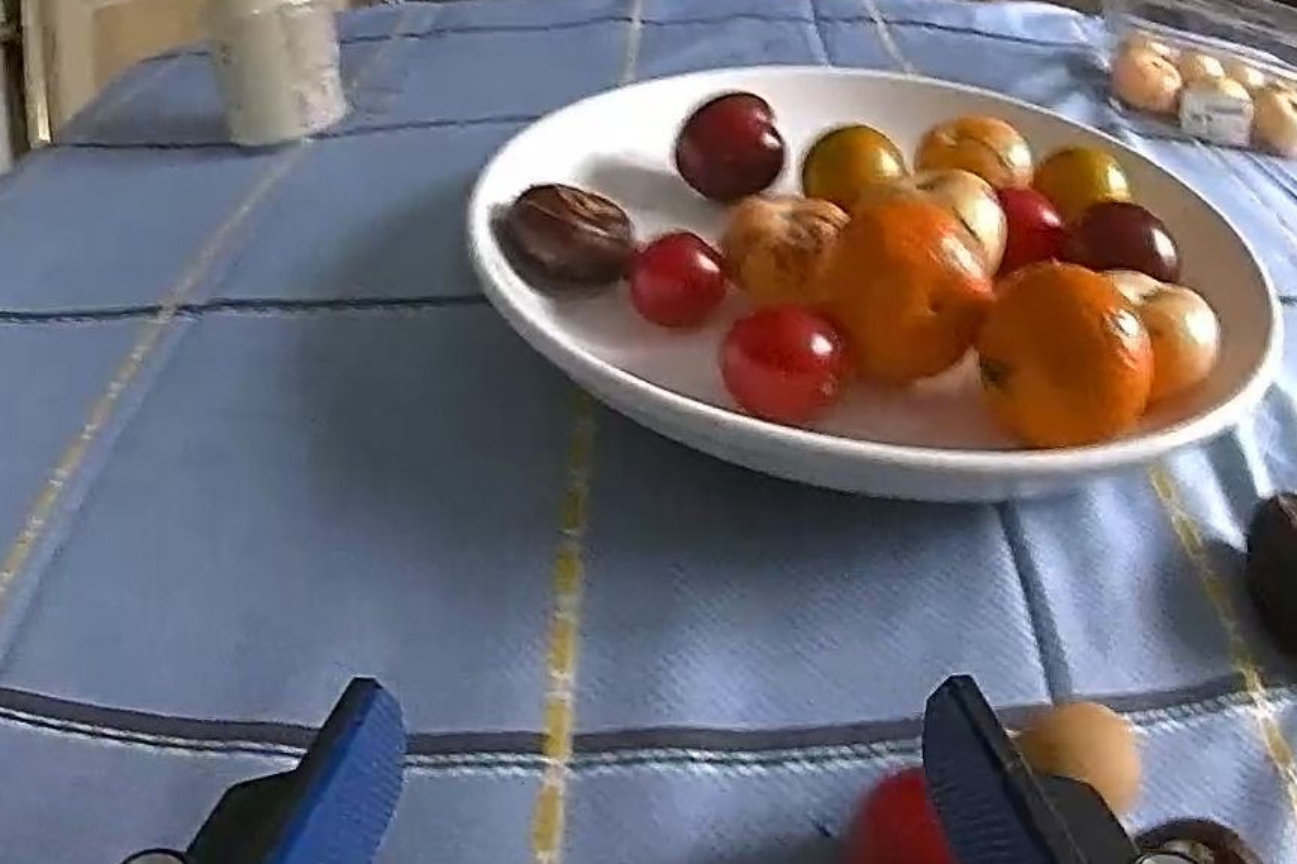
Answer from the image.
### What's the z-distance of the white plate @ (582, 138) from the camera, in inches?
Looks like 12.8 inches.

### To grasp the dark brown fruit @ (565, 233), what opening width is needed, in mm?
I'd put it at 40 millimeters.

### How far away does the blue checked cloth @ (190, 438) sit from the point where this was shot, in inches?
It's about 9.7 inches away.

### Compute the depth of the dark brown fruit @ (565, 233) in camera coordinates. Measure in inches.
The dark brown fruit @ (565, 233) sits about 10.3 inches away.

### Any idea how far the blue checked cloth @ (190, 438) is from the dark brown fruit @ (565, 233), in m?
About 0.127 meters.

